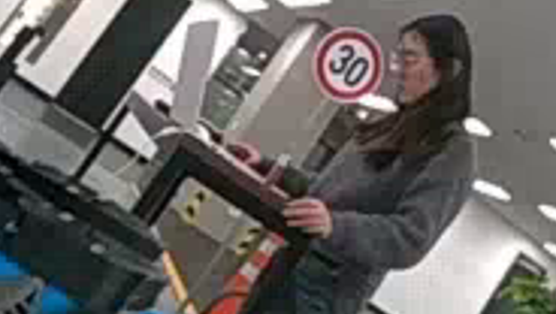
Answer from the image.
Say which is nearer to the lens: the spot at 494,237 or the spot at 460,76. spot at 460,76
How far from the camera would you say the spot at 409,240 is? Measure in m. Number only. 1.40
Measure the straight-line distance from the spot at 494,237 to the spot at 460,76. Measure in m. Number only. 5.70
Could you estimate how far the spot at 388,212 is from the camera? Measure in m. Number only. 1.50
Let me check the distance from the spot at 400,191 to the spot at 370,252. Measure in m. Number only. 0.19
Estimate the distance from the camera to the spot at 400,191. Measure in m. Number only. 1.49
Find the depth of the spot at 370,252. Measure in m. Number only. 1.36
